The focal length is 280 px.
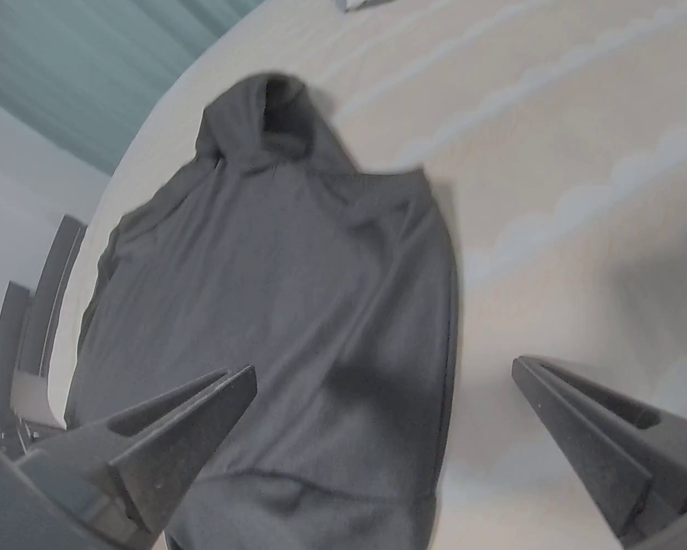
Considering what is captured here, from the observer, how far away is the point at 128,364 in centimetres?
26.1

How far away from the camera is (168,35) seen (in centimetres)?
111.2

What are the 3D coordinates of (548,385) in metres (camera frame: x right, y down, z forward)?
(0.056, 0.034, 0.068)

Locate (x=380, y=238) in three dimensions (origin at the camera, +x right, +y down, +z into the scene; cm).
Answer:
(1.8, -1.7, 13.5)

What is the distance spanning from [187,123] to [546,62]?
587 mm

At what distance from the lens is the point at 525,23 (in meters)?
0.12

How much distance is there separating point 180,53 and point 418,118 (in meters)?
1.86

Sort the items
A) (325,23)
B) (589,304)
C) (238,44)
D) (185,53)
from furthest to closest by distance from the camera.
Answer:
(185,53)
(238,44)
(325,23)
(589,304)

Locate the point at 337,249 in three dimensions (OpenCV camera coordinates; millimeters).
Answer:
(-3, -13, 147)

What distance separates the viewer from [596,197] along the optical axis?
84 millimetres

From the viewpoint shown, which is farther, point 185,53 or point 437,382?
point 185,53

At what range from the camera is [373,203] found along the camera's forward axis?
5.56 inches

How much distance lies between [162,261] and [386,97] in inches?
10.63

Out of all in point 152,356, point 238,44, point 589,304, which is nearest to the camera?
point 589,304

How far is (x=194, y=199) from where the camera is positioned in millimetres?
280

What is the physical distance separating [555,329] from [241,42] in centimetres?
85.4

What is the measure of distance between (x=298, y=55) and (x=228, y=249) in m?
0.26

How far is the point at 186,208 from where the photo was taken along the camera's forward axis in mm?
286

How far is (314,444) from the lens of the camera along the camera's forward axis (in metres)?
0.12

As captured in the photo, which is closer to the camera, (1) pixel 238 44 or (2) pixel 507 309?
(2) pixel 507 309

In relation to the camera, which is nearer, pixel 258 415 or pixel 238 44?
pixel 258 415

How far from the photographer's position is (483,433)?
0.295ft

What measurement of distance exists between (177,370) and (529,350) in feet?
0.73
